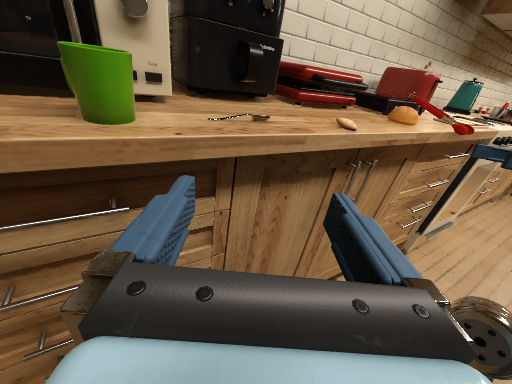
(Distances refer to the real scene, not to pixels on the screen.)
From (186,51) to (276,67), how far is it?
0.248 meters

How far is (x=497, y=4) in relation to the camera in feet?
4.629

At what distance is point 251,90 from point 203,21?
19.5 centimetres

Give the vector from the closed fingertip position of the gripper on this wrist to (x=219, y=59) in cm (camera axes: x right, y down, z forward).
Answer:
(-9.6, -33.7, 38.2)

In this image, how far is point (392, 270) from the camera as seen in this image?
0.088m

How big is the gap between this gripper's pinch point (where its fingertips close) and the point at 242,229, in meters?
0.406

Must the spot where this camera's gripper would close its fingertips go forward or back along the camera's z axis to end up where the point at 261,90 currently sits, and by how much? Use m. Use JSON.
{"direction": "forward", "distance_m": 0.479}

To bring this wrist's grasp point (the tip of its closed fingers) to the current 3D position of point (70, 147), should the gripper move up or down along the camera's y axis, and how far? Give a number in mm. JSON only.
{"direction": "up", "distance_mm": 59}

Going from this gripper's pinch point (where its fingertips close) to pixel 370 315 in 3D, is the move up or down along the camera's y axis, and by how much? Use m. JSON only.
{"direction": "down", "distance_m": 0.026}

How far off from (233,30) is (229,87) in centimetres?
12.5

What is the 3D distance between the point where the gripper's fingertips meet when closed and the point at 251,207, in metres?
0.369

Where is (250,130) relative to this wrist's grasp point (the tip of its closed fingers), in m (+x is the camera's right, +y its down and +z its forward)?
(-0.015, -0.118, 0.235)

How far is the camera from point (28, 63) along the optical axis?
334 mm

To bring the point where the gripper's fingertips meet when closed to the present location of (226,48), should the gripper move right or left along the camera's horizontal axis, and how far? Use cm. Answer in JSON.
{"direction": "left", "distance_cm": 7.8}

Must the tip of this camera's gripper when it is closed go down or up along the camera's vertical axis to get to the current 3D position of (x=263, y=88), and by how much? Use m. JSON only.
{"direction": "up", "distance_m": 0.312}

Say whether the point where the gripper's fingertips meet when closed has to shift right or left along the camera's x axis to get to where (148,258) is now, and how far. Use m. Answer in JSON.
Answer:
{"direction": "left", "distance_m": 0.045}

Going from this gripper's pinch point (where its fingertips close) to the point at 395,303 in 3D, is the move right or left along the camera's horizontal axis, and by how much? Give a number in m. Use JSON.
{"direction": "right", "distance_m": 0.036}

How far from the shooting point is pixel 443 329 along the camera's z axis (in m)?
0.057

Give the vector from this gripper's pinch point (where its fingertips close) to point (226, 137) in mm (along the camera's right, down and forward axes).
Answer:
(-52, -95, 192)

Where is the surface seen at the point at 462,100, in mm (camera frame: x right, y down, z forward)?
(1555, -689, 1615)
